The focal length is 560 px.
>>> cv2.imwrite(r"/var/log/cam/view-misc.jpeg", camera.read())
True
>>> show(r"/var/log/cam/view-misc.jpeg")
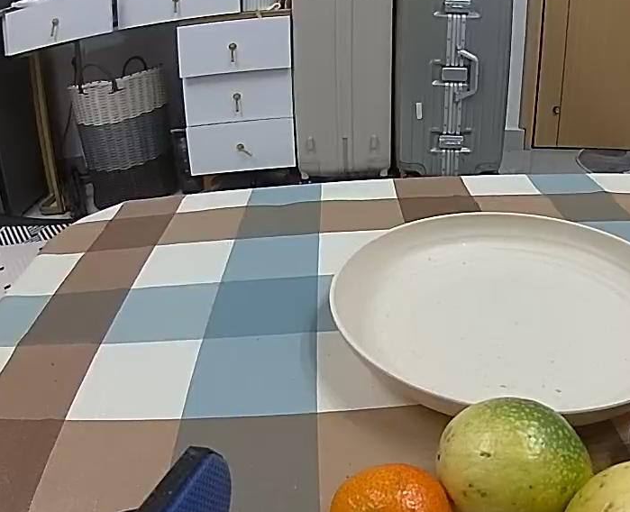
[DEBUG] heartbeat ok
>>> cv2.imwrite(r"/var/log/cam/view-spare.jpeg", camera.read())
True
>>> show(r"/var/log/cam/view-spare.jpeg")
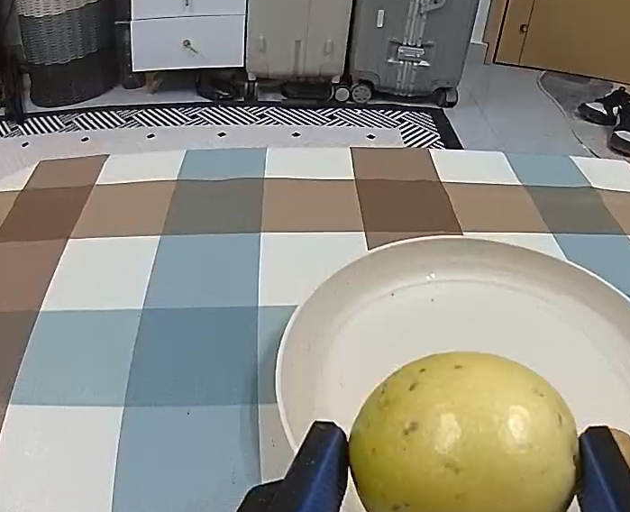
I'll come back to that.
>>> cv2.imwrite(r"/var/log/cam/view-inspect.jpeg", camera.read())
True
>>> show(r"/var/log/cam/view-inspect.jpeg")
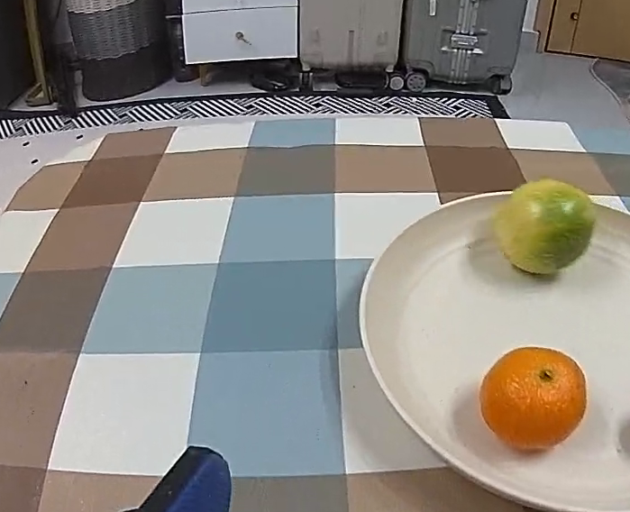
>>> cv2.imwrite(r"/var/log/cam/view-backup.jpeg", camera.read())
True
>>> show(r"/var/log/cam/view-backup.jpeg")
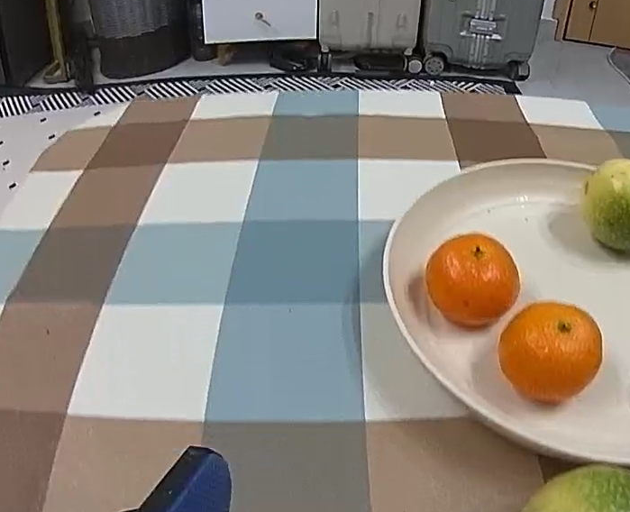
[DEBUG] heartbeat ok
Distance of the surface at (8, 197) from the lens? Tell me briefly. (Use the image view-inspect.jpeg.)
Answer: About 4.6 feet.
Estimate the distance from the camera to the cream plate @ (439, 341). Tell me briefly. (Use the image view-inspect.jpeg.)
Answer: Approximately 0.9 feet.
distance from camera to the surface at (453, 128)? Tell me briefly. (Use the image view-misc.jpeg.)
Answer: Depth: 5.8 feet.
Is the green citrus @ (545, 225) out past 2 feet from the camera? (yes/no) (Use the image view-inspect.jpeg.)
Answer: no
